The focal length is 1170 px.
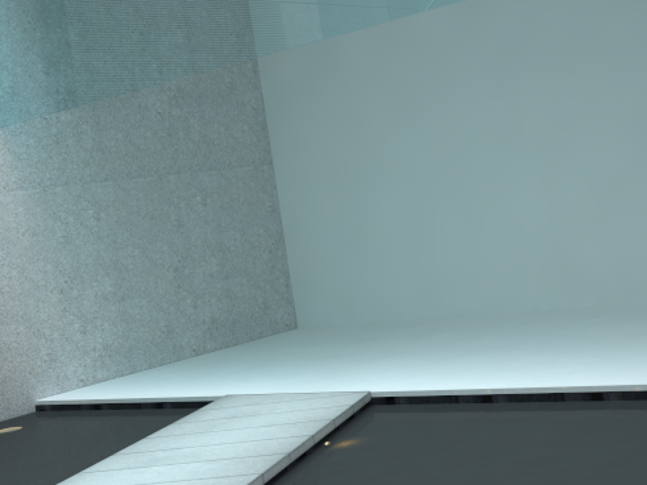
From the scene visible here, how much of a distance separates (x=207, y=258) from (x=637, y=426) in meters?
4.38

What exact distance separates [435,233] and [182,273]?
5.52 feet

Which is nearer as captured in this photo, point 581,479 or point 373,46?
point 581,479

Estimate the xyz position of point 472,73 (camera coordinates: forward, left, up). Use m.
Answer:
(7.34, -0.95, 1.07)

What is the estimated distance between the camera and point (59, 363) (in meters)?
6.95

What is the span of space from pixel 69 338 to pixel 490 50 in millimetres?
3107

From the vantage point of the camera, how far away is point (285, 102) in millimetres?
8373

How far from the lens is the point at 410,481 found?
12.3ft

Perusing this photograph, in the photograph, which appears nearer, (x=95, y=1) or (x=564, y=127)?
(x=95, y=1)

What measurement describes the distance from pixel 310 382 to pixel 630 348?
1.54 m

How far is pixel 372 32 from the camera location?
7803 millimetres

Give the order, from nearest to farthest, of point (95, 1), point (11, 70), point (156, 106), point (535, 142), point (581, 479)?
point (581, 479) < point (95, 1) < point (11, 70) < point (535, 142) < point (156, 106)

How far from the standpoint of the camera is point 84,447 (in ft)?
17.5

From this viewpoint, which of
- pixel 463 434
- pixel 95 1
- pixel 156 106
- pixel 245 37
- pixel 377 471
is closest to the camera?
pixel 377 471

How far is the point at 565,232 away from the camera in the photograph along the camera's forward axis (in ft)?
23.2

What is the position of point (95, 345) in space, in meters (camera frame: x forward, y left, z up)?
(7.15, 1.37, -0.62)

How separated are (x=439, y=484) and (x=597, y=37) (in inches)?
153

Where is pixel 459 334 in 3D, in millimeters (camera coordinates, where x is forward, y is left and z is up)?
(6736, -777, -520)

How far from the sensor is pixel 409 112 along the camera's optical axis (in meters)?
7.69

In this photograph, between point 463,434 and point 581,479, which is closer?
point 581,479

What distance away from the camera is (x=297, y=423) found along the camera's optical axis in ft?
15.5

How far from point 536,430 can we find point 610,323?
7.02ft

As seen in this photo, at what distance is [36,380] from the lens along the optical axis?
22.4ft
